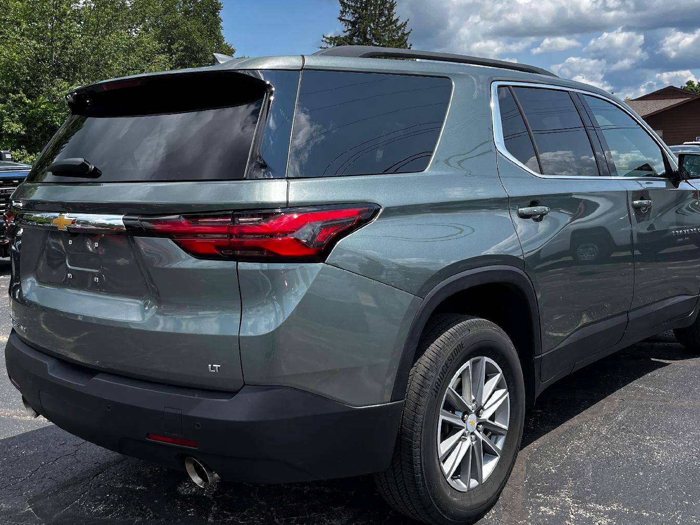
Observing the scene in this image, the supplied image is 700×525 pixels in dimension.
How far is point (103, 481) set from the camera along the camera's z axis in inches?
138

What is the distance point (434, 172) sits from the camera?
114 inches

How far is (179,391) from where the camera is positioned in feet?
8.12

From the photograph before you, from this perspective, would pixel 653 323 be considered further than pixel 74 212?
Yes

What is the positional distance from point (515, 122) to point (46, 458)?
287 centimetres

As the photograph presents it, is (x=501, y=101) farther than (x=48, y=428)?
No

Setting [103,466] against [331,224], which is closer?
[331,224]

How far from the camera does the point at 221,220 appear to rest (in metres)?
2.38

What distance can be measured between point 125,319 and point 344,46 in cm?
157

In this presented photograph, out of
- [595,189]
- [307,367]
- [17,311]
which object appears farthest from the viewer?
[595,189]

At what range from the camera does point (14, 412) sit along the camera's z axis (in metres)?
4.46

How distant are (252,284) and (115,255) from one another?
1.99ft

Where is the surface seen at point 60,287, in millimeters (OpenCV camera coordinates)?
(-1129, 97, 2877)

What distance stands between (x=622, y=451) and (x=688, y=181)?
2036 mm

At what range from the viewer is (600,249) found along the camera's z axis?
3.75 m

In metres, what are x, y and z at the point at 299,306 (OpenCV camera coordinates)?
(-0.16, 0.14, 2.35)

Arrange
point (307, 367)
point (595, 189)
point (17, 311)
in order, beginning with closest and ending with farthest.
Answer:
point (307, 367)
point (17, 311)
point (595, 189)

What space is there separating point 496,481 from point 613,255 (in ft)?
4.67

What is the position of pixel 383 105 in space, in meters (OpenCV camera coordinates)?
(0.13, -0.60, 2.84)

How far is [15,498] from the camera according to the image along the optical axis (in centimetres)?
336

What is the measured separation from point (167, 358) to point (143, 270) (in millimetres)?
313

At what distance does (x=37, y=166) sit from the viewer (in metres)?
3.28

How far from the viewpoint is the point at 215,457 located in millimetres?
2423
